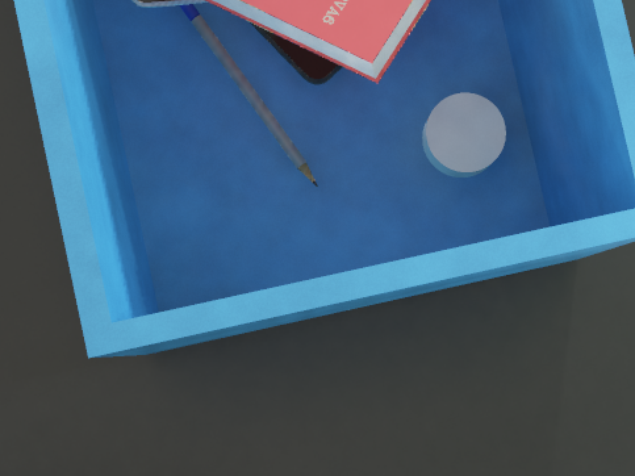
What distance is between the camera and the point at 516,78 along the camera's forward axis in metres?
0.832

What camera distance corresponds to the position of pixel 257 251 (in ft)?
2.698

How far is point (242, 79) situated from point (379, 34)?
0.181 m

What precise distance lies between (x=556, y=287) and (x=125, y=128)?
0.888 ft

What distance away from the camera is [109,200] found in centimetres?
69.5

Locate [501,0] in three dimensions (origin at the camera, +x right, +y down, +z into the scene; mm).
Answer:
(109, -141, 825)

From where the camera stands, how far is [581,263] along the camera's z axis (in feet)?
2.712

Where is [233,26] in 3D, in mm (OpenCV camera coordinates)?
(-50, -125, 832)

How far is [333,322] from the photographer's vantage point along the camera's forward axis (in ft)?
2.699

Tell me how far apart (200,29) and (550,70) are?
21.5 cm

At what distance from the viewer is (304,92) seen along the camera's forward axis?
830 mm

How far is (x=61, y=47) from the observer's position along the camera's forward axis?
63.5 centimetres

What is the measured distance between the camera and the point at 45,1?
616mm

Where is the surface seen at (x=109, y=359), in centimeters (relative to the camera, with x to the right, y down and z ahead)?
(-12.0, 7.0, 82.0)

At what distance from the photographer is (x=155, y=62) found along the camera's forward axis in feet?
2.724
